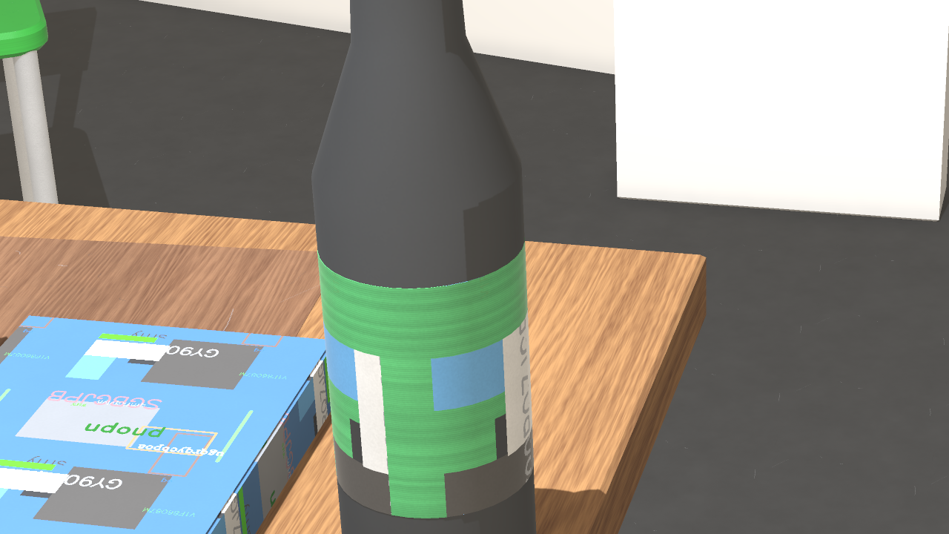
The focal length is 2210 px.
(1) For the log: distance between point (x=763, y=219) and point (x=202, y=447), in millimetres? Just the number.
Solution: 2370
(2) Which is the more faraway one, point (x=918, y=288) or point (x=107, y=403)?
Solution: point (x=918, y=288)
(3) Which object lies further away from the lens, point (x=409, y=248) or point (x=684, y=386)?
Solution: point (x=684, y=386)
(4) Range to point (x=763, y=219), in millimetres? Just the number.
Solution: 3038
